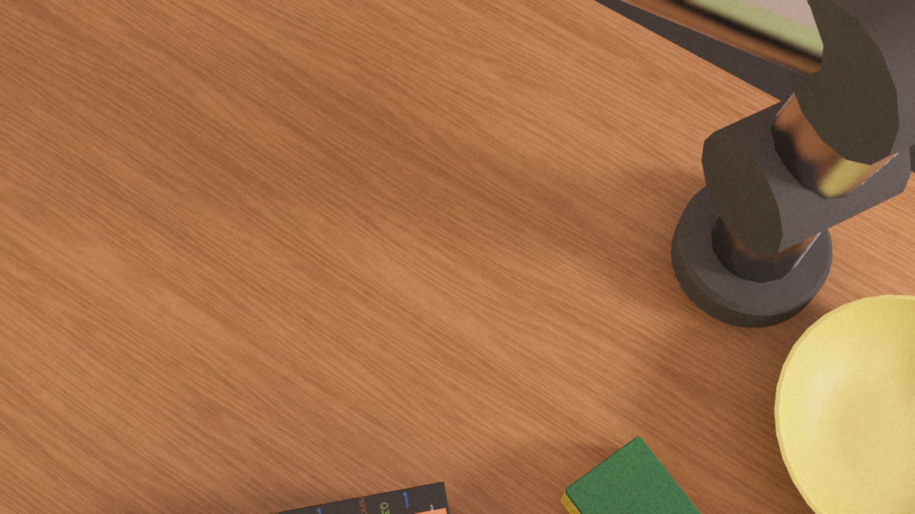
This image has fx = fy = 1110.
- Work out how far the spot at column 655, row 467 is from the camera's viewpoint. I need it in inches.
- 29.3 inches.
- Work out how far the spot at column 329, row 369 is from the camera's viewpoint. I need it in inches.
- 31.9 inches.
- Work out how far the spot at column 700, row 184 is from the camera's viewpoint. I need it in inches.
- 34.3 inches.
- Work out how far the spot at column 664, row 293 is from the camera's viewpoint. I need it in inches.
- 32.8 inches.
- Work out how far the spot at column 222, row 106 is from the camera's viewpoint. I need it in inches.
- 35.3 inches.
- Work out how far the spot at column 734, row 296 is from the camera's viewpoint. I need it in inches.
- 31.3 inches.
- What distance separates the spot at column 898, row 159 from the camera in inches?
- 26.5 inches.
